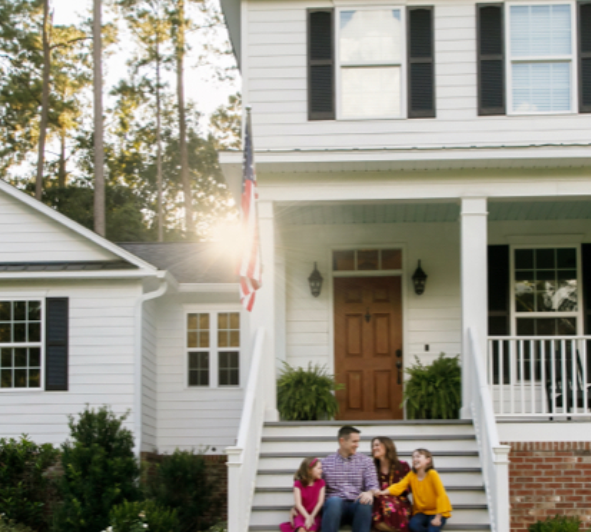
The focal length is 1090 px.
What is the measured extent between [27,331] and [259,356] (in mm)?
4535

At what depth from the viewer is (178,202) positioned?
36.6m

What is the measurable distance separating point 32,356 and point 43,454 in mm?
1445

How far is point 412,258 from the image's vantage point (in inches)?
560

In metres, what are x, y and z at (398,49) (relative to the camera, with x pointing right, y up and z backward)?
(1.23, 2.59, -13.09)

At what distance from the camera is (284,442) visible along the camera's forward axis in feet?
37.4

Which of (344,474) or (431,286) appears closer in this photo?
(344,474)

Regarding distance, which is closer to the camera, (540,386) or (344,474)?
(344,474)

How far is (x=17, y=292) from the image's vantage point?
14.7 m

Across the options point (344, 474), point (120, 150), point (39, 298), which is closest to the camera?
point (344, 474)

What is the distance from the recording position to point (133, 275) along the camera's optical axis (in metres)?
14.4

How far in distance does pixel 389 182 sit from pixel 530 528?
4.13 metres

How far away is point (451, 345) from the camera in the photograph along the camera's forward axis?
45.7 ft

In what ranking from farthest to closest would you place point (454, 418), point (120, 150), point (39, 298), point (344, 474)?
point (120, 150) → point (39, 298) → point (454, 418) → point (344, 474)

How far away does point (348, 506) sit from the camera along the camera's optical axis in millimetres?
9872

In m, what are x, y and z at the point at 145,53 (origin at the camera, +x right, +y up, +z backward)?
(-4.32, 6.11, -31.74)

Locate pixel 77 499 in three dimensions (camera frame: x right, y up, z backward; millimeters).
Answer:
(-2473, -2661, -12318)

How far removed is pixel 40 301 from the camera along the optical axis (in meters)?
14.7

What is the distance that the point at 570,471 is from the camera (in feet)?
36.1

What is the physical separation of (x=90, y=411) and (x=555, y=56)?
7203mm

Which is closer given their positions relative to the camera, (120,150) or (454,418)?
(454,418)

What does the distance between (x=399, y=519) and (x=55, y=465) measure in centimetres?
592

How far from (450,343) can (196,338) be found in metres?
3.85
